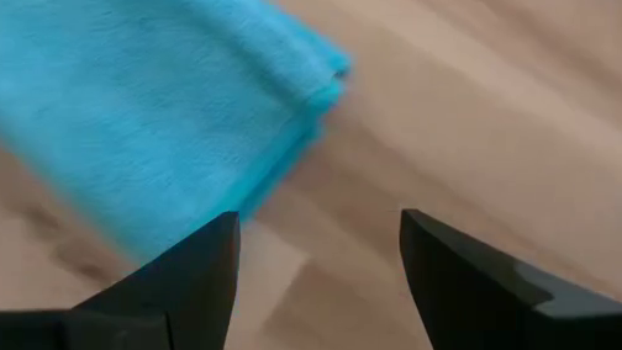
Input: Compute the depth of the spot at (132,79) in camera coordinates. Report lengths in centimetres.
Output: The depth is 14.7 cm.
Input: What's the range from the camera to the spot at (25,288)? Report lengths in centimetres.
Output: I'd say 15.3 cm.
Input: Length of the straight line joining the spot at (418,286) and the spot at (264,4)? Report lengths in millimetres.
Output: approx 108 mm
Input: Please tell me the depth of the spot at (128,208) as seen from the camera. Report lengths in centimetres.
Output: It's about 14.5 cm away.
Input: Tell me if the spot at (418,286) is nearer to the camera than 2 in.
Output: No
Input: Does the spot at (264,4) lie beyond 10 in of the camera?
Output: No
